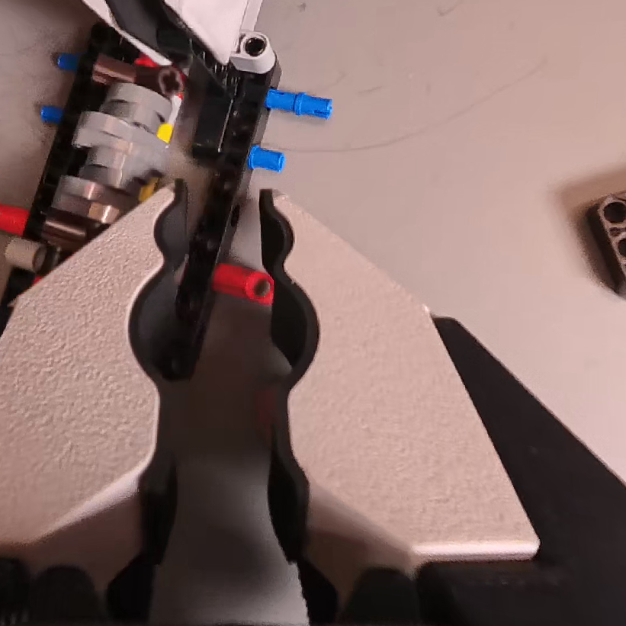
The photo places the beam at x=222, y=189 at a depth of 15.4 cm.
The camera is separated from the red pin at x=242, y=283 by 15.3 cm.
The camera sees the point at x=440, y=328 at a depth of 9.6 cm.
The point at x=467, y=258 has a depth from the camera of 15.4 cm.
